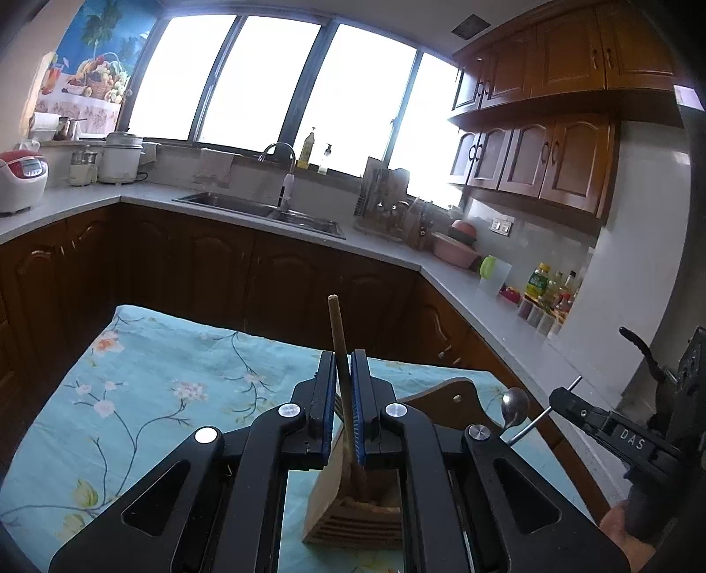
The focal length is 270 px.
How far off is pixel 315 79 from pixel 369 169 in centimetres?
77.7

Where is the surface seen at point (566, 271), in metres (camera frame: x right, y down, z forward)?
(0.982, -0.078, 0.874)

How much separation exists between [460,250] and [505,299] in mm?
416

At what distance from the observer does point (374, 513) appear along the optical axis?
128 mm

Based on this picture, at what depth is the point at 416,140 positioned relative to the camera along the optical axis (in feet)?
5.254

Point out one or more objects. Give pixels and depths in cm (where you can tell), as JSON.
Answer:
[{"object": "spoon", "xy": [513, 407], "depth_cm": 18.3}, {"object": "wooden holder", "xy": [347, 507], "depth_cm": 12.6}, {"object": "wooden-handled fork", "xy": [339, 339]}]

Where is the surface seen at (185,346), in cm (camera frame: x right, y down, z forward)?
(-23.1, 8.5, 35.5)

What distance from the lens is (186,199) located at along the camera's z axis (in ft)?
3.568

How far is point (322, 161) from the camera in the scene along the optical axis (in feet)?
4.913

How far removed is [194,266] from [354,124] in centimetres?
130.1

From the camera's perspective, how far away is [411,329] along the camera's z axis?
3.641 feet

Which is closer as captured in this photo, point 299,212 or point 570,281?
point 570,281

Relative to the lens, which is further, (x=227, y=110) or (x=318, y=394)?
(x=227, y=110)

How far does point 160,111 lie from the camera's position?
128.9 cm

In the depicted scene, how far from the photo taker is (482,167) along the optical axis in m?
1.219

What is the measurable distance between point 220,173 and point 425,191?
132.7cm

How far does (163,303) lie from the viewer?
3.605ft

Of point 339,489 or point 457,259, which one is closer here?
point 339,489
